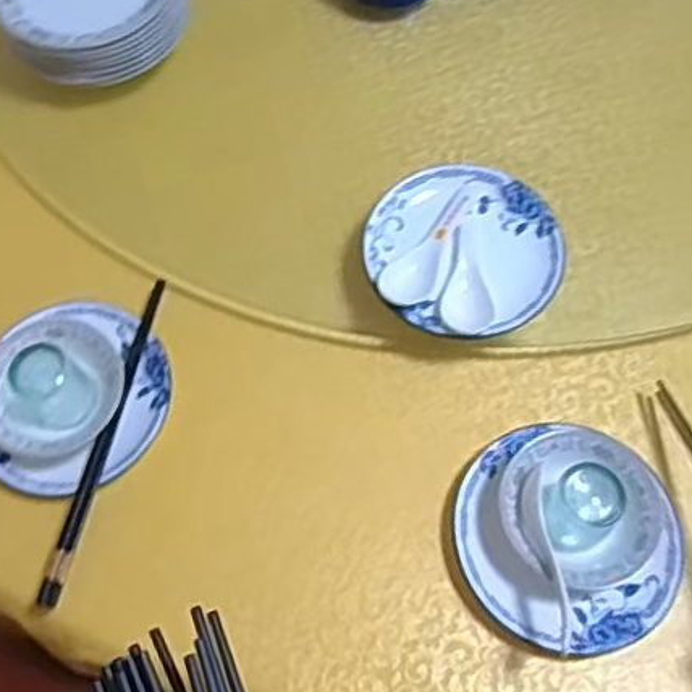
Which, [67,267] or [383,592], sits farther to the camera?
[67,267]

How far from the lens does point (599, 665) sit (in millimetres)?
650

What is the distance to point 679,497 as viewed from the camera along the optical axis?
69.7 cm

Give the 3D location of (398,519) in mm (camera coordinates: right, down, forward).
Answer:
(38, 128, 690)

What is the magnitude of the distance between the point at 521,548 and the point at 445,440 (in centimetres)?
10.5

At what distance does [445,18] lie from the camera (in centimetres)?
86.9

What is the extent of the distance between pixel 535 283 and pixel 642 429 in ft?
0.451

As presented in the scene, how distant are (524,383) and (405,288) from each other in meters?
0.122

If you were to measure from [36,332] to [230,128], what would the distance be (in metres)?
0.282

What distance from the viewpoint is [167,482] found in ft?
2.257

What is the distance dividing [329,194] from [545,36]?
0.280 metres

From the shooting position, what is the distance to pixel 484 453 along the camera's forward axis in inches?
27.23

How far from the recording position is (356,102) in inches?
33.34

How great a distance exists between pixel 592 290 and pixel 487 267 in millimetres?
99

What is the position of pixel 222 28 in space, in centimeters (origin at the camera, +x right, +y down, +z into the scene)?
(-12.9, -33.0, 90.3)

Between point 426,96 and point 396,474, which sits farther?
point 426,96

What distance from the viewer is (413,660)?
653 millimetres

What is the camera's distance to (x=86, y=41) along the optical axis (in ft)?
2.519

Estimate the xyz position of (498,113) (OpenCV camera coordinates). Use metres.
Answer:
(0.143, -0.217, 0.828)

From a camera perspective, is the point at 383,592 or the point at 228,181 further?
the point at 228,181

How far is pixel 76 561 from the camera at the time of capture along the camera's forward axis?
0.656 m
